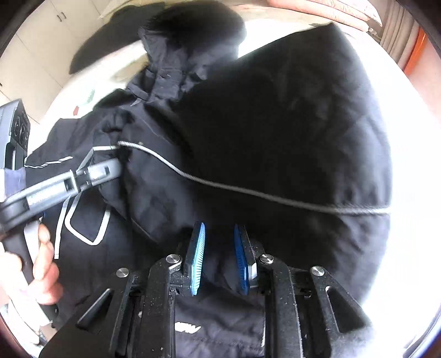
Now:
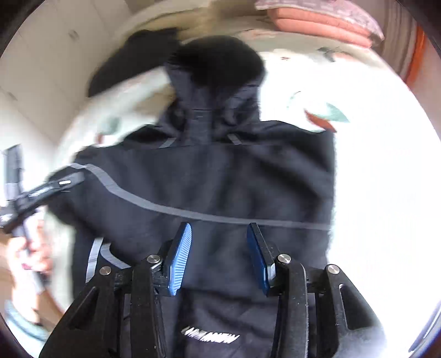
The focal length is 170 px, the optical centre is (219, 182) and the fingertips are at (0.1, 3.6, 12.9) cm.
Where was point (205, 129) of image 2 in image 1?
[172, 85]
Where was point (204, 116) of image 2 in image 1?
[173, 74]
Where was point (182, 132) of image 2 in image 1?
[150, 92]
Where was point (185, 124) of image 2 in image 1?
[153, 85]
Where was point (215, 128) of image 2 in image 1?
[183, 85]
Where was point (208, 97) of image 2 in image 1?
[181, 58]
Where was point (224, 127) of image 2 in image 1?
[191, 82]
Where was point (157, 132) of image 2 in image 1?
[126, 93]
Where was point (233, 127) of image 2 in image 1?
[200, 82]
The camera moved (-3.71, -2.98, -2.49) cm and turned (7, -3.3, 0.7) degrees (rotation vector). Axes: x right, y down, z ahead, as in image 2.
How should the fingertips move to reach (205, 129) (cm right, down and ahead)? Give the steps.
In image 1: (172, 85)
Lens distortion: too large to triangulate
Estimated depth ≈ 24.9 cm
Right of the camera ≈ -2.2 cm
Down from the camera ≈ -8.2 cm
Offset = (right, down, depth) - fingertips = (-2.2, -8.2, 24.9) - (0.1, 3.6, 12.9) = (-2.3, -11.8, 12.0) cm
If I closed now, would that point be between the fingertips? no
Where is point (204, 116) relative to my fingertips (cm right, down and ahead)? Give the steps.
In image 1: (173, 74)
Lens distortion: too large to triangulate
Estimated depth ≈ 25.1 cm
Right of the camera ≈ -2.4 cm
Down from the camera ≈ -10.5 cm
Offset = (right, down, depth) - fingertips = (-2.4, -10.5, 25.1) - (0.1, 3.6, 12.9) = (-2.5, -14.1, 12.2) cm
If I closed now, would that point be between the fingertips? no
